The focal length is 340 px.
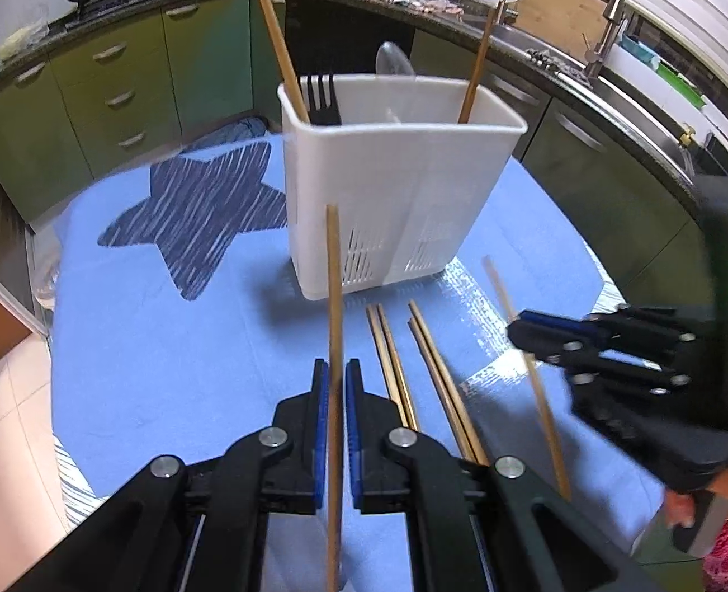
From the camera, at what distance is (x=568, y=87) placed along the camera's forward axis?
21.46 inches

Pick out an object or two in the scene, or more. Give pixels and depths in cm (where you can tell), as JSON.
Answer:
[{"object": "blue tablecloth", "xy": [160, 356], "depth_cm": 22.7}, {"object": "clear plastic spoon", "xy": [393, 62]}, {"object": "single wooden chopstick", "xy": [334, 311]}, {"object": "black fork", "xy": [323, 99], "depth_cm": 18.1}, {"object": "white utensil caddy", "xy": [395, 188], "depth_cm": 18.7}]

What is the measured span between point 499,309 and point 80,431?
1.212 ft

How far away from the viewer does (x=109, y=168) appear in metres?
1.157

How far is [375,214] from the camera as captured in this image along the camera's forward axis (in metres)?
0.202

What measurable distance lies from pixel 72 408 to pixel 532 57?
3.270 feet

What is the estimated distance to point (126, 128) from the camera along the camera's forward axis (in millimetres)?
1088

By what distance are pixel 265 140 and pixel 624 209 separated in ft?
2.422

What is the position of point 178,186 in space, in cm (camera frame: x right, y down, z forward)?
(-20.1, -12.0, 32.3)

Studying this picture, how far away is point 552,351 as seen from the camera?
15.7 centimetres

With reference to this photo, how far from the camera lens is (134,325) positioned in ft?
0.773

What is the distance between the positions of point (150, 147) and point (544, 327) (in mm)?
1683

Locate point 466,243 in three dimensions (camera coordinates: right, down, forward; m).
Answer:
(0.105, -0.053, 0.336)

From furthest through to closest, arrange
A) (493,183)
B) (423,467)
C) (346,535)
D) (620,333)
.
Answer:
(493,183) > (346,535) > (620,333) > (423,467)

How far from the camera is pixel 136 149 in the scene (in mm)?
1207

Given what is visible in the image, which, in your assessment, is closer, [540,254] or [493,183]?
[493,183]

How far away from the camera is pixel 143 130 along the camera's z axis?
1164 mm

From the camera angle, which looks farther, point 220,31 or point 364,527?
point 220,31
